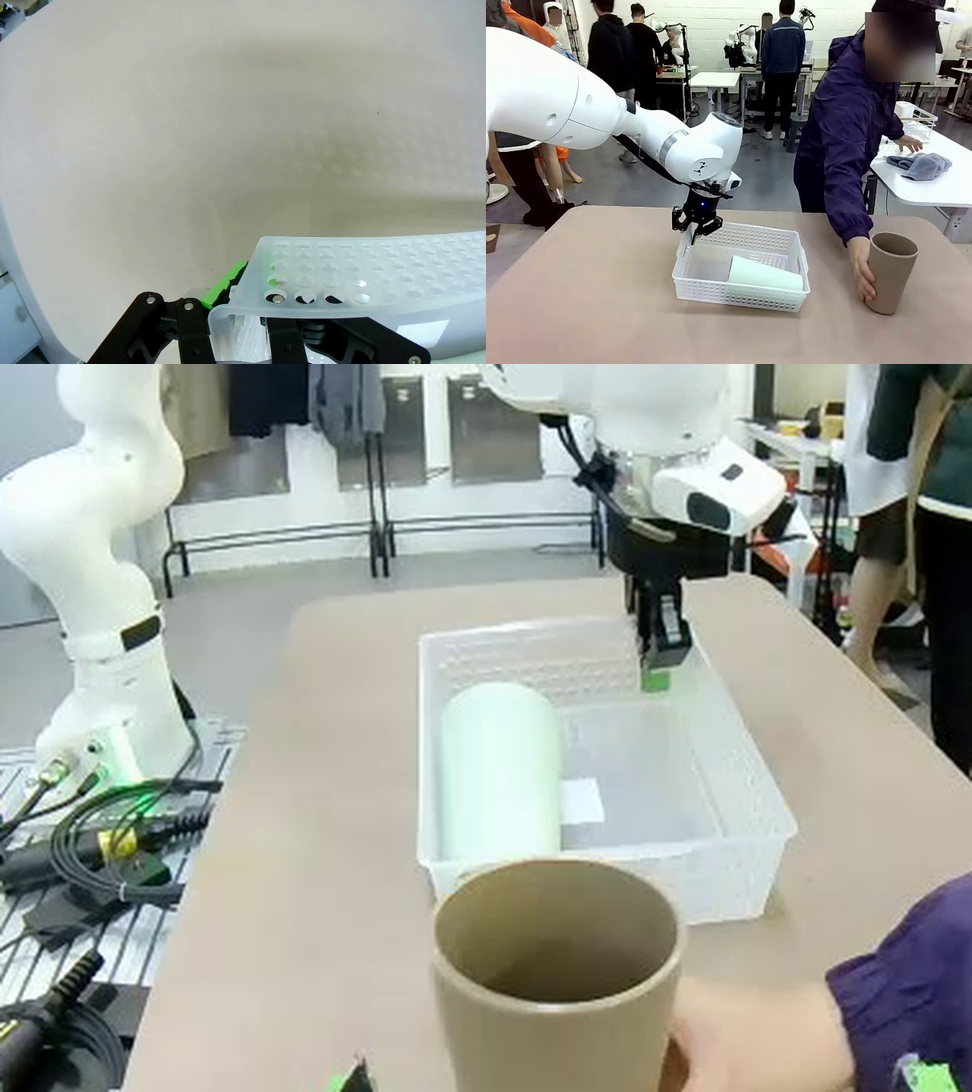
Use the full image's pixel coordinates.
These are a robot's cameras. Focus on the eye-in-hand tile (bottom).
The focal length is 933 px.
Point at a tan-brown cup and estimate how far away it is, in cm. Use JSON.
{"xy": [560, 1090], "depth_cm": 29.5}
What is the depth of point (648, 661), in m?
0.679
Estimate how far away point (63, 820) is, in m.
0.846
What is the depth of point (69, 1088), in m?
0.586
